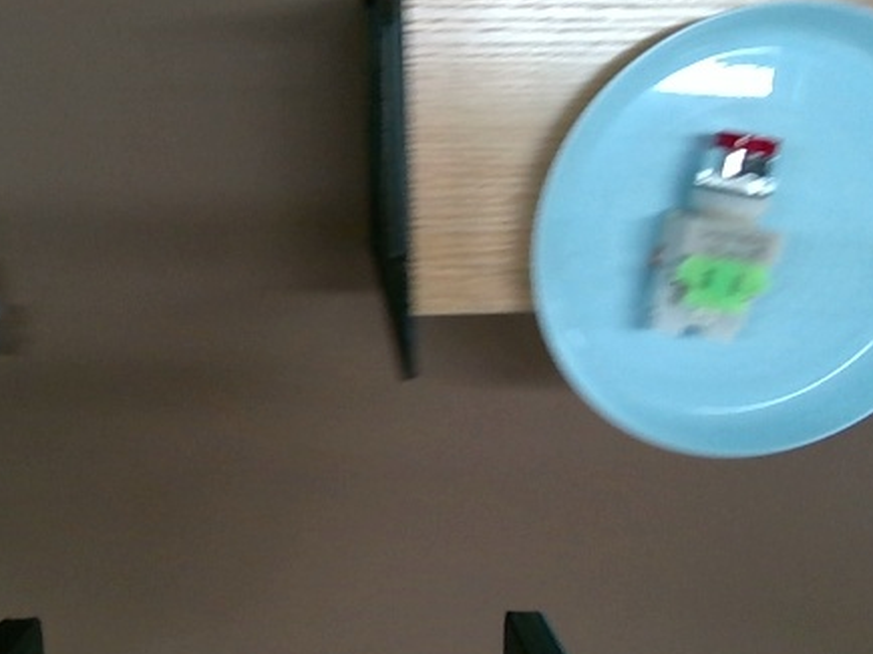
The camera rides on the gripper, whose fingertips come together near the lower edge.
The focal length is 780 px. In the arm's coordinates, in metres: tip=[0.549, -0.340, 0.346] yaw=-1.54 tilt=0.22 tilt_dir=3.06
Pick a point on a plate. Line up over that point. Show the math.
Plate: pixel (859, 97)
Going straight down, the gripper lands at: (324, 271)
Offset right in the image ≈ 0.223 m
Offset up in the image ≈ 0.104 m
Image right, in the arm's axes = (cos(yaw), sin(yaw)) = (cos(-1.54), sin(-1.54)) = (0.031, -1.000)
Image up, in the arm's axes = (-sin(yaw), cos(yaw)) = (1.000, 0.031)
Move = offset right * image right + offset up * image up = 0.223 * (0.031, -1.000) + 0.104 * (1.000, 0.031) = (0.111, -0.220) m
Target = tip + move = (0.549, -0.340) + (0.111, -0.220) = (0.660, -0.560) m
Distance to move = sqrt(0.111^2 + (-0.220)^2) = 0.246 m
Already lined up (within 0.02 m)? 0.246 >= 0.02, so no
